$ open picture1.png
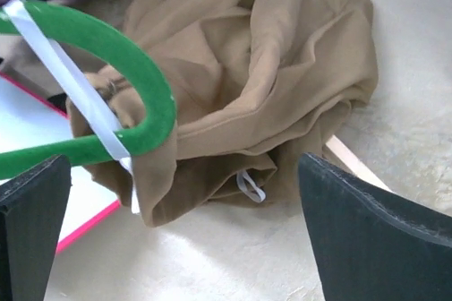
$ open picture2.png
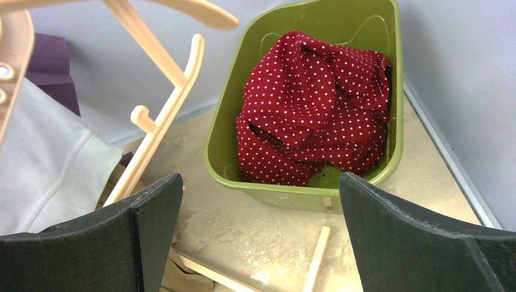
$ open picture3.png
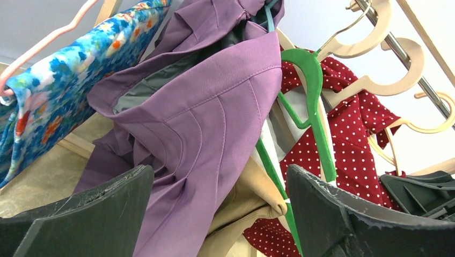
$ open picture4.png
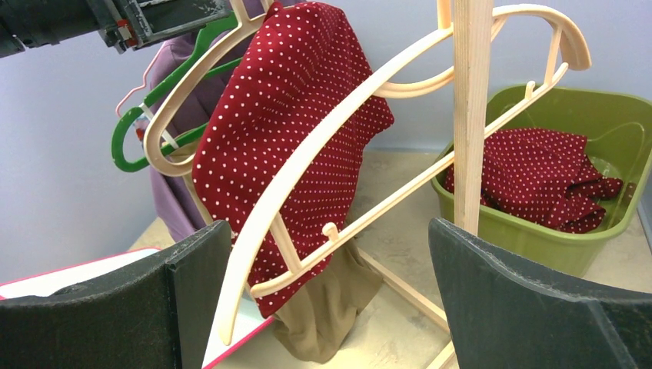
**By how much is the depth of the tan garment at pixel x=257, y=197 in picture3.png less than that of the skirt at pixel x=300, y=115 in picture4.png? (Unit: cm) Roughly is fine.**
14

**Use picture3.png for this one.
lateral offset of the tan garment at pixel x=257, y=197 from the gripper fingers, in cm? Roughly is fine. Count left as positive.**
-4

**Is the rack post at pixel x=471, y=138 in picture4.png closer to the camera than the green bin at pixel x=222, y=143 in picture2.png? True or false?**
True

